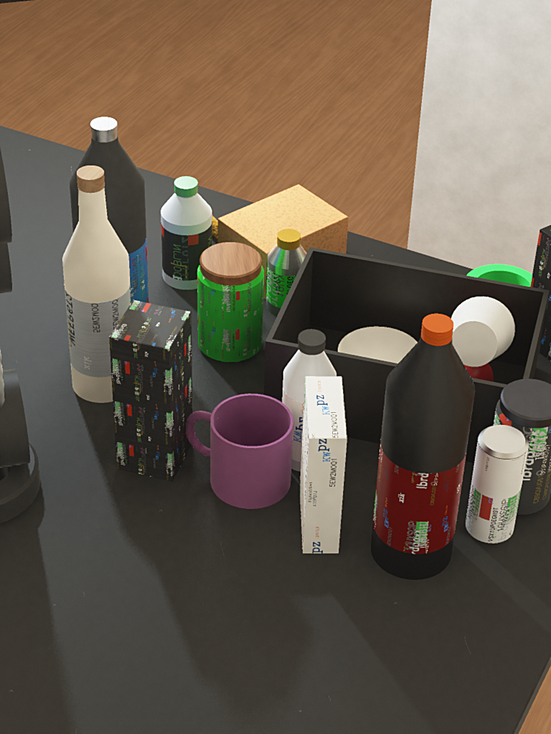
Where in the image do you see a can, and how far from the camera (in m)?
(496, 483), 1.555 m

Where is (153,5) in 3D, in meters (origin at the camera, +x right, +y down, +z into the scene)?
(-0.391, -1.164, 4.744)

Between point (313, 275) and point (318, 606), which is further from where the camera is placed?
point (313, 275)

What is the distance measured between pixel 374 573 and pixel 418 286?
411mm

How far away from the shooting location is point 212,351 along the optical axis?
1.84 metres

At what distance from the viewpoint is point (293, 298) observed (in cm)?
177.5

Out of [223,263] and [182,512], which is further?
[223,263]

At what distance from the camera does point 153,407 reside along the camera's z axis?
161.7cm

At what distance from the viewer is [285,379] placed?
163.6 centimetres

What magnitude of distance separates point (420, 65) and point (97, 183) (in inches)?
118.33

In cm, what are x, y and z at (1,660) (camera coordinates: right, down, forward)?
(-27.3, 29.4, 147.4)

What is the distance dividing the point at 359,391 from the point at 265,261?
29.5 cm

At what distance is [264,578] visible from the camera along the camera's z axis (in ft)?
5.15

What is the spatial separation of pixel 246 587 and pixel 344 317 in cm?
45.9

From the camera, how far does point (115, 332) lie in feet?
5.18

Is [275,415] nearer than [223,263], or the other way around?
[275,415]

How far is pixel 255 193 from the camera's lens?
3888mm

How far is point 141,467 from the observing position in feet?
5.51
